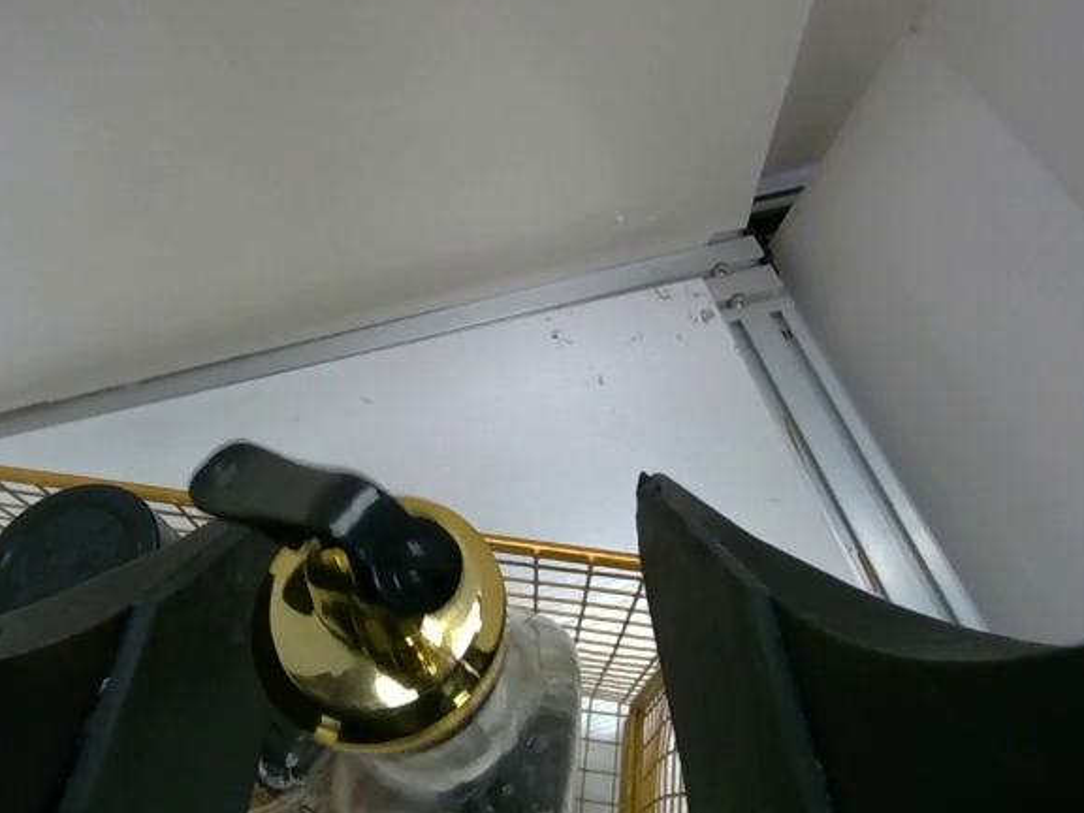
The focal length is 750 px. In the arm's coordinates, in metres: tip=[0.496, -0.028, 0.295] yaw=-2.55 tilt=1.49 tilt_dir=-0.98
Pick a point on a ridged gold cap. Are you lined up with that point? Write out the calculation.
Ridged gold cap: pixel (384, 682)
Going straight down, the gripper lands at: (521, 743)
Error right in the picture ≈ -0.012 m
Error up in the picture ≈ -0.040 m, ignoring height (the point only appears above the landing spot because of the viewpoint)
Picture right, in the arm's axes = (cos(yaw), sin(yaw)) = (cos(-2.55), sin(-2.55)) = (-0.830, -0.558)
Picture up, in the arm's axes = (-sin(yaw), cos(yaw)) = (0.558, -0.830)
Move = error right · picture right + error up · picture up = -0.012 · (-0.830, -0.558) + (-0.040) · (0.558, -0.830) = (-0.012, 0.040) m
New position = tip + move = (0.496, -0.028) + (-0.012, 0.040) = (0.484, 0.012) m
Length of the move = √((-0.012)² + 0.040²) = 0.042 m
Lined up (within 0.02 m)? 0.042 ≥ 0.02, so no
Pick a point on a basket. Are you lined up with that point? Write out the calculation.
Basket: pixel (631, 800)
Going straight down, the gripper lands at: (521, 743)
Error right in the picture ≈ 0.051 m
Error up in the picture ≈ -0.027 m
Picture right, in the arm's axes = (cos(yaw), sin(yaw)) = (cos(-2.55), sin(-2.55)) = (-0.830, -0.558)
Picture up, in the arm's axes = (-sin(yaw), cos(yaw)) = (0.558, -0.830)
Move = error right · picture right + error up · picture up = 0.051 · (-0.830, -0.558) + (-0.027) · (0.558, -0.830) = (-0.057, -0.006) m
New position = tip + move = (0.496, -0.028) + (-0.057, -0.006) = (0.439, -0.034) m
Length of the move = √((-0.057)² + (-0.006)²) = 0.057 m
Lined up (within 0.02 m)? 0.057 ≥ 0.02, so no
